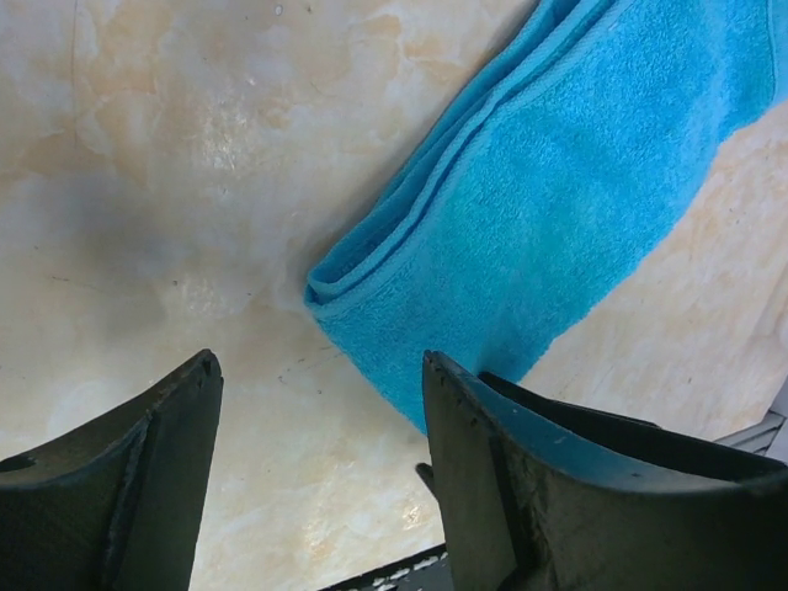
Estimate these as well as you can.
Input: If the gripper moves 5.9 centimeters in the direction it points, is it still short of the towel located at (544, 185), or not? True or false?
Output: true
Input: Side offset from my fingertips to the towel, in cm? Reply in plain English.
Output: Around 8.8 centimeters to the right.
